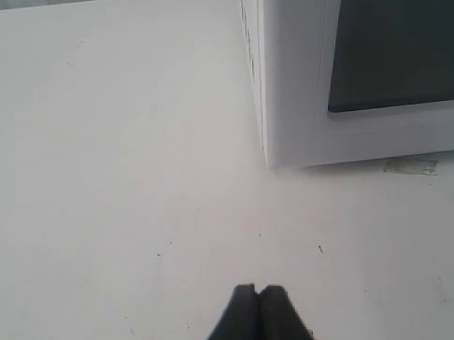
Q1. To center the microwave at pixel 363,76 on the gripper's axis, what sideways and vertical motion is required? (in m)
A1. Right 0.087 m and up 0.032 m

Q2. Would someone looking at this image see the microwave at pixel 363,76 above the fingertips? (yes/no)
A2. Yes

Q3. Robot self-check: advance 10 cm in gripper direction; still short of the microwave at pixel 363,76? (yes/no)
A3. Yes

